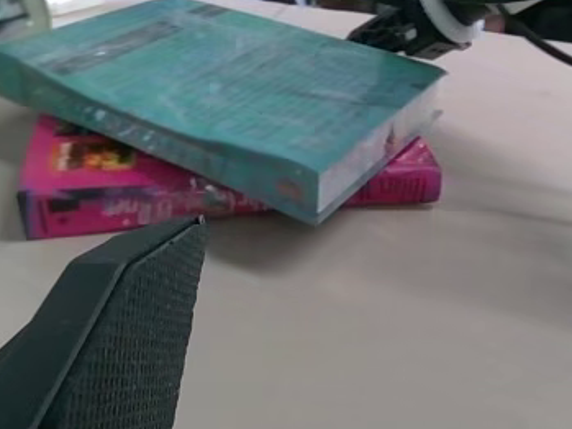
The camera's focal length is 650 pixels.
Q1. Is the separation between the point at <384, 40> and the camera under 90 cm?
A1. yes

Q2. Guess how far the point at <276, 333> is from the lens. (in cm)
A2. about 28.8 cm

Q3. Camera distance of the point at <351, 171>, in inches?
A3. about 12.9 in

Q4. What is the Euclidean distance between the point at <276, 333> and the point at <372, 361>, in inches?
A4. about 1.7 in

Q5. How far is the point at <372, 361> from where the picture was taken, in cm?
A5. about 27.4 cm

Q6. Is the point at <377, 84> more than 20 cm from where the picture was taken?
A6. yes

